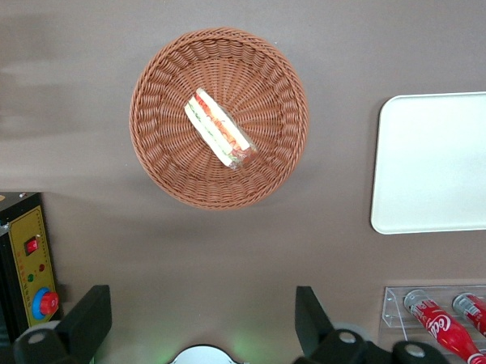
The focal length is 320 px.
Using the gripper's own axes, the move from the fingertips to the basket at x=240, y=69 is 3 cm right, 19 cm up and 40 cm forward.
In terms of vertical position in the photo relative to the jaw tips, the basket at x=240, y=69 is further up.
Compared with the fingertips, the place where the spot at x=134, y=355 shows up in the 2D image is lower.
